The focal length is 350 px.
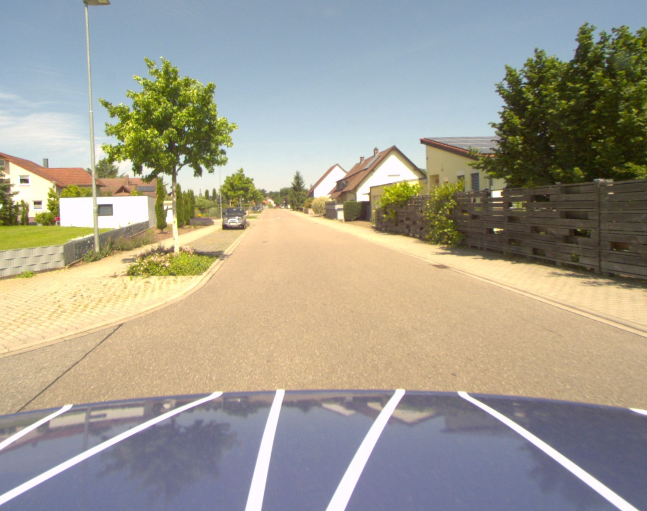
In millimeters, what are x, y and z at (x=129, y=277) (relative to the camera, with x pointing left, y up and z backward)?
(4640, -530, -8008)

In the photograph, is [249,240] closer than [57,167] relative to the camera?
Yes

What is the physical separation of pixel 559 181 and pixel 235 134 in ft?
25.7

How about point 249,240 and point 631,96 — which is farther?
point 249,240

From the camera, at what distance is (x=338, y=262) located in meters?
10.6

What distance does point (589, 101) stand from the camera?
25.2ft

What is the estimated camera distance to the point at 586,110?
7747 millimetres

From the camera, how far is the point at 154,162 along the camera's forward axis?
7702 mm

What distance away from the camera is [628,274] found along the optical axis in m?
7.22

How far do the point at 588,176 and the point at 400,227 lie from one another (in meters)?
10.0

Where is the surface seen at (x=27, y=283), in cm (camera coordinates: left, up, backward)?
(690, -68, -754)

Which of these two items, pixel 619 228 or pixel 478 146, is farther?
pixel 478 146

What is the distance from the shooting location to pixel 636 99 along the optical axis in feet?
22.8

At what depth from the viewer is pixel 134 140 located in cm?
717

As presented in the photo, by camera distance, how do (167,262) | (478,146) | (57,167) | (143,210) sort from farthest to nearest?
(57,167) → (143,210) → (478,146) → (167,262)

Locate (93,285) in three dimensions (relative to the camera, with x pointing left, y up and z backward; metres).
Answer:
(5.30, -0.70, -7.64)

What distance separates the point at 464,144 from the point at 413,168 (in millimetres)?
23206

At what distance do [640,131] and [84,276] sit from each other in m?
12.3

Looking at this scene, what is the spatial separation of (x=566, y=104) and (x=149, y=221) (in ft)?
82.7

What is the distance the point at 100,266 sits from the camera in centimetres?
985

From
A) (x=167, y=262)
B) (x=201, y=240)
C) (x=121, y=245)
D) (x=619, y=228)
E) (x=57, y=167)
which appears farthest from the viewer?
(x=57, y=167)

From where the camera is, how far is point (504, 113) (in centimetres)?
934

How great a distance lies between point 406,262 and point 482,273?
2.06 meters
